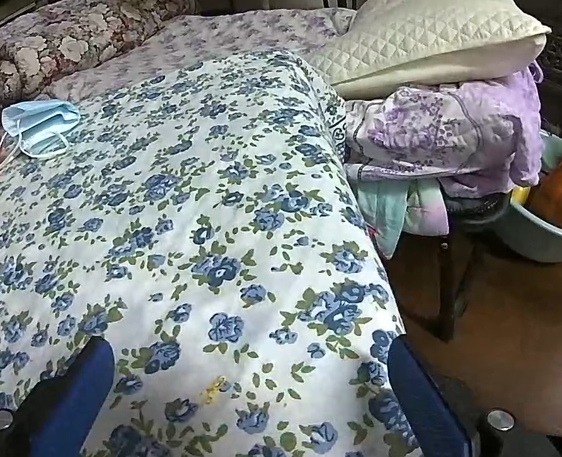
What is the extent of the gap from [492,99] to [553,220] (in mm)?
447

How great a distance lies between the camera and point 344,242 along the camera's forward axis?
17.3 cm

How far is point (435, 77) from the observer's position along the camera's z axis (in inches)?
17.05

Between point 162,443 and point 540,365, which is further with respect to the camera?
point 540,365

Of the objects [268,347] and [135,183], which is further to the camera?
[135,183]

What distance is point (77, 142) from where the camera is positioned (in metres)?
0.291

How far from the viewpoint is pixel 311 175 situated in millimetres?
209

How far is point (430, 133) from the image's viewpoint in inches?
15.81

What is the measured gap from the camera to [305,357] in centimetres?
13.4

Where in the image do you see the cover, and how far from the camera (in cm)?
[156, 248], 18.5 cm

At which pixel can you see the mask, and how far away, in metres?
(40, 125), 0.281 metres

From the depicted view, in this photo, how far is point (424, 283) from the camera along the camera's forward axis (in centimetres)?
74.2

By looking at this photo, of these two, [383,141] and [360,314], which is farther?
[383,141]

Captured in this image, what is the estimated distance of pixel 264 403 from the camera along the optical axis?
0.123m

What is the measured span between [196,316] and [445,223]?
1.291 ft

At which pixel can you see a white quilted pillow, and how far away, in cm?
(433, 28), 41.5 cm

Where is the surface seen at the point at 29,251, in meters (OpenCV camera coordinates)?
(-0.150, 0.013, 0.196)

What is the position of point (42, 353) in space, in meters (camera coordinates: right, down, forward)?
(-0.107, 0.056, 0.144)

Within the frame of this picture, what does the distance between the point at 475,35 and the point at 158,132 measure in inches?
14.66

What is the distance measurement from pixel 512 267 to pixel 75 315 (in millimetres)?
838
